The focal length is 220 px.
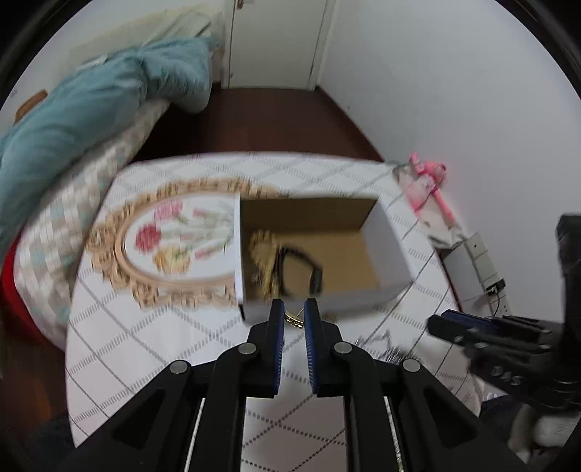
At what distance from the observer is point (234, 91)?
1.63m

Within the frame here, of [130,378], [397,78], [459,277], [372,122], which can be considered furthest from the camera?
[372,122]

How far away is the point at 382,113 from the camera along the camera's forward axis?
1039 mm

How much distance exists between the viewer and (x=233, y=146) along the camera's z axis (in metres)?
1.11

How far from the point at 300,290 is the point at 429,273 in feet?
0.69

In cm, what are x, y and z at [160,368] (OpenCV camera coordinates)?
(-14.1, 13.0, 18.1)

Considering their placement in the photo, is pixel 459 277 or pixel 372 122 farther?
pixel 372 122

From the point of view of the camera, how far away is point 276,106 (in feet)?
4.91

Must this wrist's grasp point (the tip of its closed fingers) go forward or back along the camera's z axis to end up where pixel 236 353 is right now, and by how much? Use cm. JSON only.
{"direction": "back", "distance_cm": 5.7}

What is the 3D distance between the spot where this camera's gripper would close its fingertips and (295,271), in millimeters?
139

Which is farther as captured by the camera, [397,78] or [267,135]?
[267,135]

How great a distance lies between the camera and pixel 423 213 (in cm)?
75.8

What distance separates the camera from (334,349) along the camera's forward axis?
0.257 feet

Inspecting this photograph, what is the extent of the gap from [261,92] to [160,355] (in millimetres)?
2133

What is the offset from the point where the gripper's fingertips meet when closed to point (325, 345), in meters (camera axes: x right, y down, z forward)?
(0.014, 0.006, -0.045)

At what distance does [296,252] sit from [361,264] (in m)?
0.09

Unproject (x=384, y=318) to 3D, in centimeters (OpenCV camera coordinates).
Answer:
(11.5, 9.0, 25.3)

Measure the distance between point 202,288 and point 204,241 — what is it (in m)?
0.06

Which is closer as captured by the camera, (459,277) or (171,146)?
(459,277)

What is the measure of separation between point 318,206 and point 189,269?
174mm

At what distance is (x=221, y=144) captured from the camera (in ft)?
3.62

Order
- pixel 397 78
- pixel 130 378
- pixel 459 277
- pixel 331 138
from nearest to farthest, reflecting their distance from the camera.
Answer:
pixel 130 378, pixel 459 277, pixel 397 78, pixel 331 138

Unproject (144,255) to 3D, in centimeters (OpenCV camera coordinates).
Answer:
(-19.5, 1.2, 24.8)

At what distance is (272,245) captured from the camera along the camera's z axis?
0.28 metres

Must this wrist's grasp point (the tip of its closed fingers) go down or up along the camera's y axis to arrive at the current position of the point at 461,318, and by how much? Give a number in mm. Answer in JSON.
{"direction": "down", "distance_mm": 20}

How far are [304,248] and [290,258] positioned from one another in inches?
0.97

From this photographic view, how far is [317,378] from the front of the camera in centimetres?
6.9
